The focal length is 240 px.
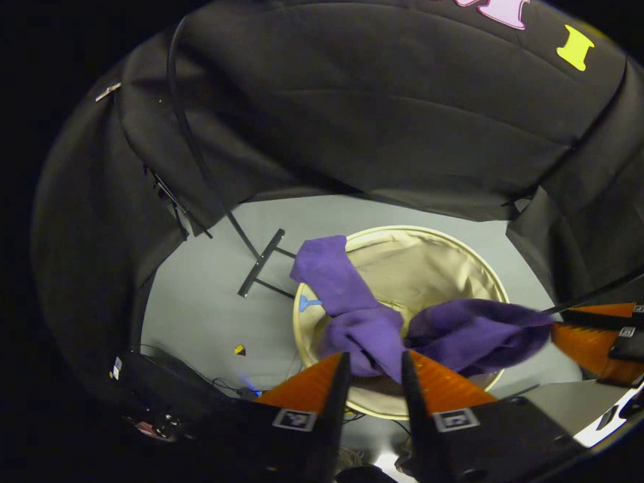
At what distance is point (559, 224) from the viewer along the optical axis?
60.1 cm

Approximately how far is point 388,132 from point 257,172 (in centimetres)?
46.6

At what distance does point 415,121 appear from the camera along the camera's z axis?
0.519 meters

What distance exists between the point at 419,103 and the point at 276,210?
2.247ft

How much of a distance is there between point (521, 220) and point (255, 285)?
4.009ft

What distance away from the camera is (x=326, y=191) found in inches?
35.21

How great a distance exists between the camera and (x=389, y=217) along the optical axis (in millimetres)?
883

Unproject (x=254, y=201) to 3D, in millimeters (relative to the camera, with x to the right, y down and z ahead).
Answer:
(-294, -188, 953)

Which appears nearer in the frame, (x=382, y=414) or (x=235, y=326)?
(x=382, y=414)

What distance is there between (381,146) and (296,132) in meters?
0.258

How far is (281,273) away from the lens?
801 mm

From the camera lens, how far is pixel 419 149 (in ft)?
2.008

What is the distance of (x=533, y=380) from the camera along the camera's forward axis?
0.499 m

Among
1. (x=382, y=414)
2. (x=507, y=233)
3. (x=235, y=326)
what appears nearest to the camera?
(x=382, y=414)

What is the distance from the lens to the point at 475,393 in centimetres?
6.6

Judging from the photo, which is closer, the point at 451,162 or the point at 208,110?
the point at 208,110

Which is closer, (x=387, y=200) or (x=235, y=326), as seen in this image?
(x=235, y=326)

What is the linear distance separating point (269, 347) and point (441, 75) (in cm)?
98.6

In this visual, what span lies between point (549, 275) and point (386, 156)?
0.991 metres

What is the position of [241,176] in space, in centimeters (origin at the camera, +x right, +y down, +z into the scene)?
(-30.5, -26.3, 78.6)

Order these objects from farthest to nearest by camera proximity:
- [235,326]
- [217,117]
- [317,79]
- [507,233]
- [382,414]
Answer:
[507,233]
[235,326]
[217,117]
[317,79]
[382,414]

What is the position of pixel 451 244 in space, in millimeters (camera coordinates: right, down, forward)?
(241, 5, 386)

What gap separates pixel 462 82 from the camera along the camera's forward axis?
1.198 feet
